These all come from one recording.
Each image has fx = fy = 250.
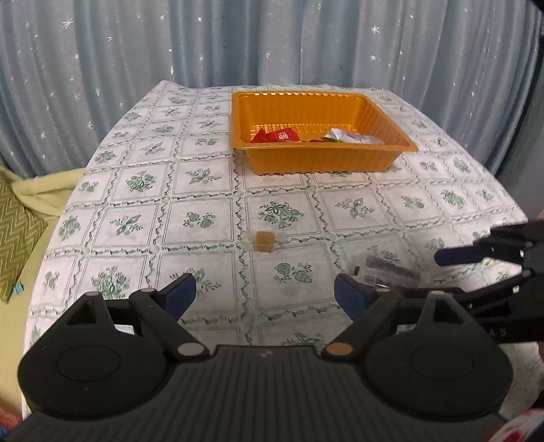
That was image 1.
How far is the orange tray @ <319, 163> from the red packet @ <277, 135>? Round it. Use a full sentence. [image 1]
The orange tray @ <319, 163> and the red packet @ <277, 135> are 4 inches apart.

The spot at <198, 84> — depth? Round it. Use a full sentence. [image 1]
The distance from the camera to the spot at <198, 84> is 28 inches.

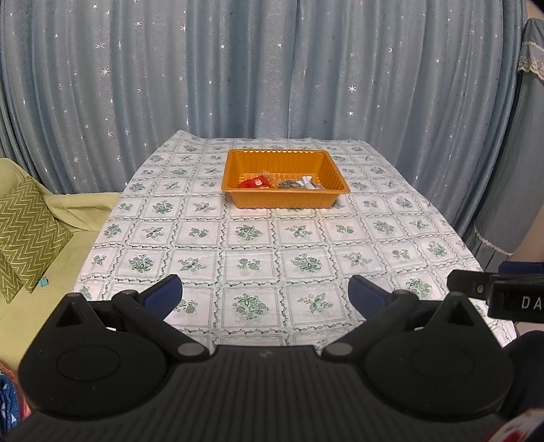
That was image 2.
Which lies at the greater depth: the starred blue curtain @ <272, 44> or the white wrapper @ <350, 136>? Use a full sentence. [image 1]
Given the starred blue curtain @ <272, 44> and the white wrapper @ <350, 136>, the farther one from the lens is the starred blue curtain.

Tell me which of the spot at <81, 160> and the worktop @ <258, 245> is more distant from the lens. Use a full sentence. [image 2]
When the spot at <81, 160> and the worktop @ <258, 245> are compared by camera distance, the farther is the spot at <81, 160>.

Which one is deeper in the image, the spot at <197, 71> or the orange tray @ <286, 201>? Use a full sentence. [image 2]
Depth comparison of the orange tray @ <286, 201> and the spot at <197, 71>: the farther is the spot at <197, 71>.

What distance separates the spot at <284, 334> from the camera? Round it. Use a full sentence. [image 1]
Looking through the camera, the spot at <284, 334> is about 8 inches away.

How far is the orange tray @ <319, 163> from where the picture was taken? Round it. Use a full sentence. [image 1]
From the lens, the orange tray @ <319, 163> is about 14 inches away.

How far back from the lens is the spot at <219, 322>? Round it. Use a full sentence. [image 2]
The spot at <219, 322> has a depth from the camera of 14 inches.

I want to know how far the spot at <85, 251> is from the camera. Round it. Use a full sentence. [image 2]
The camera is separated from the spot at <85, 251> by 34 inches.

